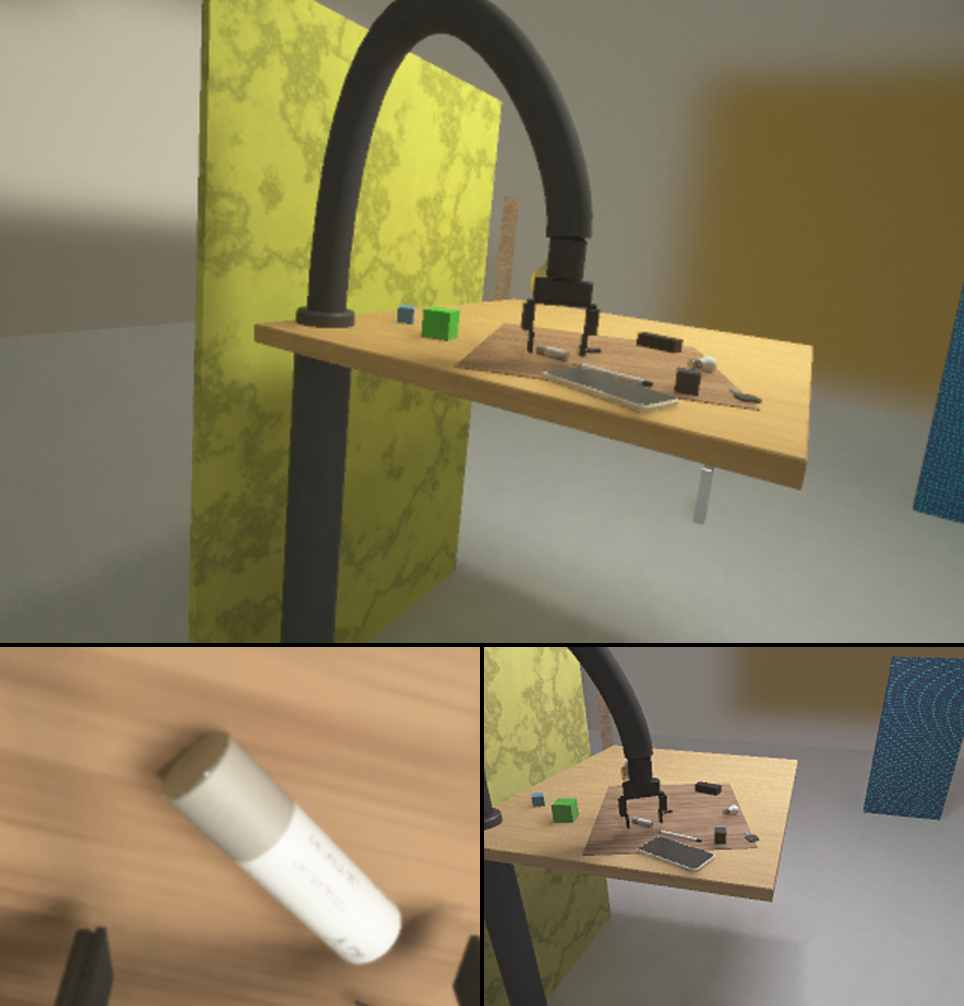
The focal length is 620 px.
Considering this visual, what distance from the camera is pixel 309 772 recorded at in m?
0.105

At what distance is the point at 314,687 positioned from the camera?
0.095 metres

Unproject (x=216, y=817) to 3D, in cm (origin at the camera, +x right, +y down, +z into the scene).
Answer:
(-0.4, -0.1, 9.3)

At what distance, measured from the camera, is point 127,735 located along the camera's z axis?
10.1 cm

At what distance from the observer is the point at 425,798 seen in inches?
4.28

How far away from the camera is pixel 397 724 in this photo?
0.100 meters

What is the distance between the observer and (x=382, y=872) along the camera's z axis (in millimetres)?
120

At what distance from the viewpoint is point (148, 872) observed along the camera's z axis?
0.120 m

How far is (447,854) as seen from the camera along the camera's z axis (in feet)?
0.385

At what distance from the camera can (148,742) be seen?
102 millimetres
